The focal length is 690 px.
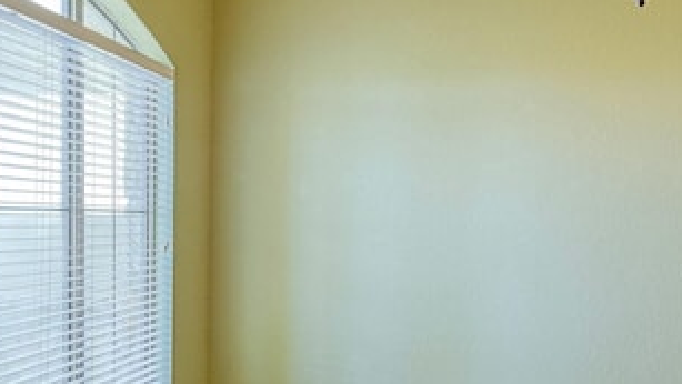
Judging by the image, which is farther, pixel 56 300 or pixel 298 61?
pixel 298 61

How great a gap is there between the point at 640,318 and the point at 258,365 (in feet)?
6.93

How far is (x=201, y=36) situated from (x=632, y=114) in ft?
7.76

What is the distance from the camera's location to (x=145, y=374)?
3.31 meters

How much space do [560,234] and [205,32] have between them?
226 centimetres

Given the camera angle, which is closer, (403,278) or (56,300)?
(56,300)

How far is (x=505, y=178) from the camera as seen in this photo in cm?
366

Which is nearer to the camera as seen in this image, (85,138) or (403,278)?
(85,138)

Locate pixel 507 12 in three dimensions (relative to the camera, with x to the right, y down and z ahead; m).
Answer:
(0.90, -0.97, 3.70)

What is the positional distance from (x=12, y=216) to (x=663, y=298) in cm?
305

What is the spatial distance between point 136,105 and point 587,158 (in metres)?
2.28

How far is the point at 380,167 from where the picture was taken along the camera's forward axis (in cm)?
380

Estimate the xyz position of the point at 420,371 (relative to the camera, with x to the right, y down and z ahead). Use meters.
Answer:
(0.45, 1.00, 3.73)

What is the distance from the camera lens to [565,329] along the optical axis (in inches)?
141

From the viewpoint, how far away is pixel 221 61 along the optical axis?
4.01 m

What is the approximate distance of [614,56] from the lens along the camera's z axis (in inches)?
141

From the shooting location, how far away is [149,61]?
327cm

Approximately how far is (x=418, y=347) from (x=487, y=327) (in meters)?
0.39

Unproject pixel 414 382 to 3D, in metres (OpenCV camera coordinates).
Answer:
(0.41, 1.06, 3.74)

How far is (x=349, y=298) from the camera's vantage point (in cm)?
382

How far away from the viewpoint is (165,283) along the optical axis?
137 inches
